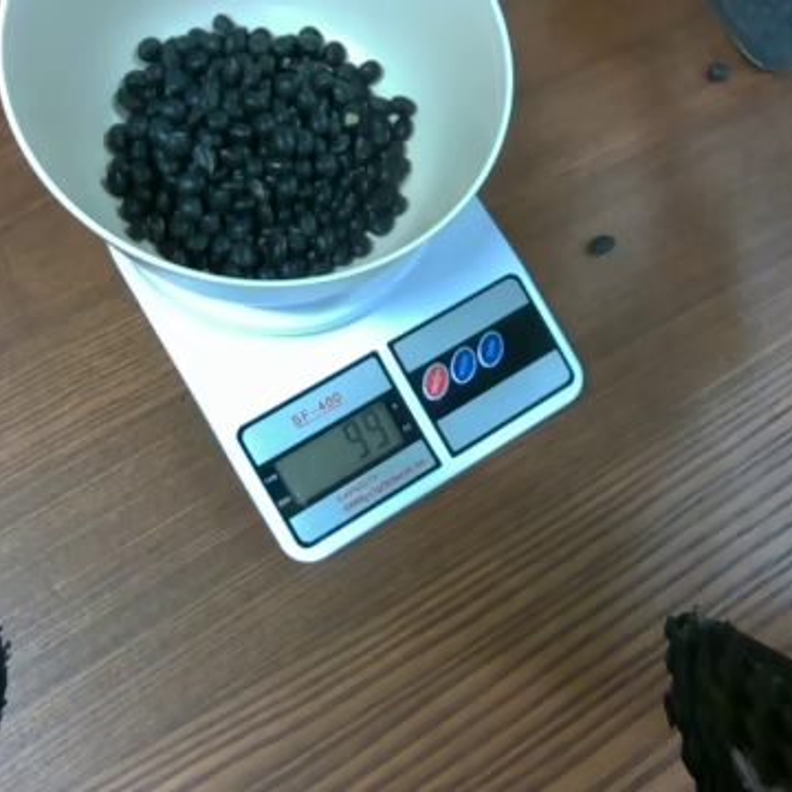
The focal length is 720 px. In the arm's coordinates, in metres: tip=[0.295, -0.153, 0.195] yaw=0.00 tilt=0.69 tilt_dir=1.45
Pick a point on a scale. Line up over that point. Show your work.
Scale: pixel (361, 392)
Where the gripper would land: (298, 592)
Gap right in the image ≈ 0.023 m
Gap up in the image ≈ 0.081 m
Image right, in the arm's axes = (cos(yaw), sin(yaw)) = (cos(0.00), sin(0.00)) = (1.000, 0.000)
Image up, in the arm's axes = (-sin(yaw), cos(yaw)) = (0.000, 1.000)
Move = gap right × image right + gap up × image up = 0.023 × (1.000, 0.000) + 0.081 × (0.000, 1.000) = (0.023, 0.081) m
Target = tip + move = (0.295, -0.153) + (0.023, 0.081) = (0.318, -0.072) m
Length of the move = √(0.023² + 0.081²) = 0.084 m
Lined up before the move (within 0.02 m)? 0.084 ≥ 0.02, so no
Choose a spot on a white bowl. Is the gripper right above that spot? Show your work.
White bowl: pixel (441, 45)
Where the gripper would land: (298, 592)
Gap right in the image ≈ 0.047 m
Gap up in the image ≈ 0.206 m
Image right, in the arm's axes = (cos(yaw), sin(yaw)) = (cos(0.00), sin(0.00)) = (1.000, 0.000)
Image up, in the arm's axes = (-sin(yaw), cos(yaw)) = (0.000, 1.000)
Move = gap right × image right + gap up × image up = 0.047 × (1.000, 0.000) + 0.206 × (0.000, 1.000) = (0.047, 0.206) m
Target = tip + move = (0.295, -0.153) + (0.047, 0.206) = (0.342, 0.053) m
Length of the move = √(0.047² + 0.206²) = 0.211 m
Lined up (within 0.02 m)? 0.211 ≥ 0.02, so no
